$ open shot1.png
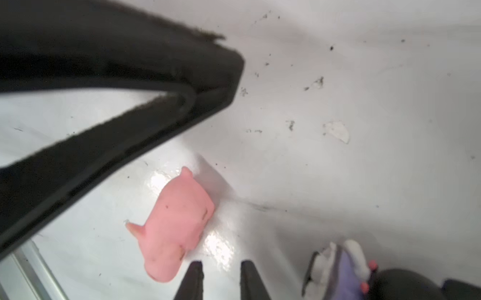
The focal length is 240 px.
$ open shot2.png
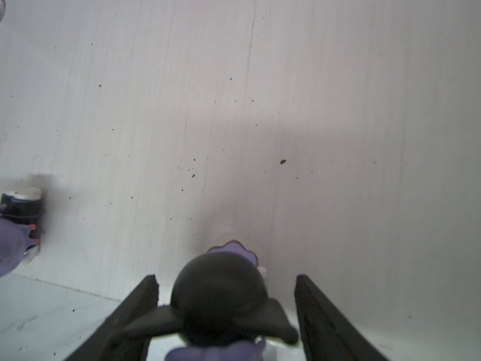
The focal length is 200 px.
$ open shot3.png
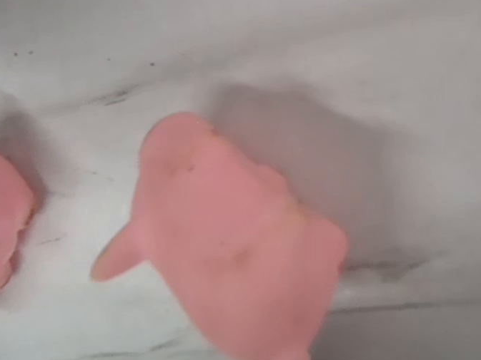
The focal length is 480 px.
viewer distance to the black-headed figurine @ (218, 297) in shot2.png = 69 mm
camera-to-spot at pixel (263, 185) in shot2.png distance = 119 mm
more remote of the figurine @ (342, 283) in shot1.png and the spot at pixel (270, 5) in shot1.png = the spot at pixel (270, 5) in shot1.png
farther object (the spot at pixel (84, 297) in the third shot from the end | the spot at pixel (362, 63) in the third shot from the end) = the spot at pixel (84, 297) in the third shot from the end
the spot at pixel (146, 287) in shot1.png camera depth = 141 mm
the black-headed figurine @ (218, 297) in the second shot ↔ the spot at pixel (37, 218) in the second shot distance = 144 mm
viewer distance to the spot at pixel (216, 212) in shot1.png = 134 mm
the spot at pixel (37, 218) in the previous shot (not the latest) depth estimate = 128 mm
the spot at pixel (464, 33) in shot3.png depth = 84 mm
